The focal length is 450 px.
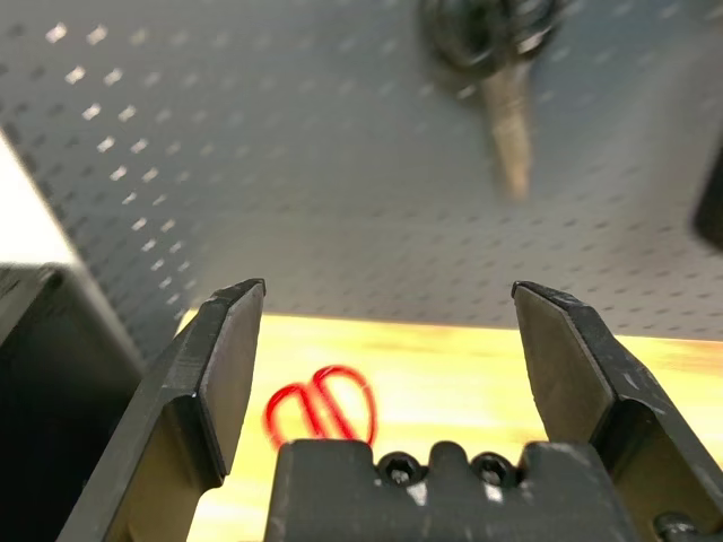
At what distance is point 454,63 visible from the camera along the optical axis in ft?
0.78

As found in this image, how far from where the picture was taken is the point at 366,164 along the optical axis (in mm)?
303

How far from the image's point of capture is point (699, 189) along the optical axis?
29.7 cm

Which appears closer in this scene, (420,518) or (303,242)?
(420,518)

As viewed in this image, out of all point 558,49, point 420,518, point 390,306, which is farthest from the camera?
point 390,306

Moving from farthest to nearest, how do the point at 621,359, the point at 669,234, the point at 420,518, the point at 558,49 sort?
the point at 669,234
the point at 558,49
the point at 621,359
the point at 420,518

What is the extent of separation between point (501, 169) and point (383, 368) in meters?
0.20

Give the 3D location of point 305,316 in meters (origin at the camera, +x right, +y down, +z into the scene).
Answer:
(-0.052, 0.043, 0.427)

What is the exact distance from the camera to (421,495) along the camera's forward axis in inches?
2.23

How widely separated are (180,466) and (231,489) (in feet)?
0.92

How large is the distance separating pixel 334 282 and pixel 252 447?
5.84 inches

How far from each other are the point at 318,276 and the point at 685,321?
1.064ft

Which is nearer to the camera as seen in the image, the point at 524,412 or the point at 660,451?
the point at 660,451

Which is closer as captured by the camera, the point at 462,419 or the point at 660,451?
the point at 660,451

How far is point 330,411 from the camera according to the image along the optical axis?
37.0cm

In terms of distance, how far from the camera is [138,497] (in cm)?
6.6

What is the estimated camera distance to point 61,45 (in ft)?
0.86

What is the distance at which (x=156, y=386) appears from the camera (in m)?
0.08

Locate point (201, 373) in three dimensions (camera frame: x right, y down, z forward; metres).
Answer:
(-0.030, 0.019, 0.083)

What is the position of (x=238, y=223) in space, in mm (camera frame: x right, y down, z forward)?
(-95, -38, 349)

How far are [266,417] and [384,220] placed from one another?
18.5cm

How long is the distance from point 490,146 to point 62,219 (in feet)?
1.11

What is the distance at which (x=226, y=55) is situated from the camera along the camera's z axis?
10.20 inches
